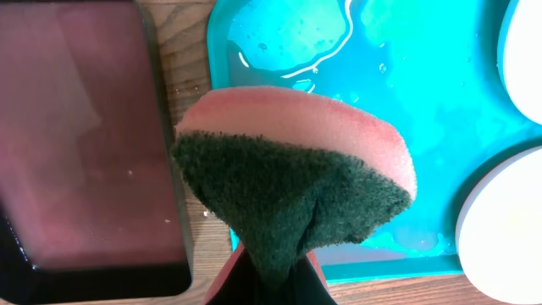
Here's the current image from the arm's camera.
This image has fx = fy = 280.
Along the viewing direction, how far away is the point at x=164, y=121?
24.2 cm
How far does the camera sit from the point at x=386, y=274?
31.3 cm
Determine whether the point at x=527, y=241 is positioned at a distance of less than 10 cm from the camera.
no
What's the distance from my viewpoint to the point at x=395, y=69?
23.4 cm
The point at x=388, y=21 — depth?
21.9 cm
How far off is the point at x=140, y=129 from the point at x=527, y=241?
42.8 cm
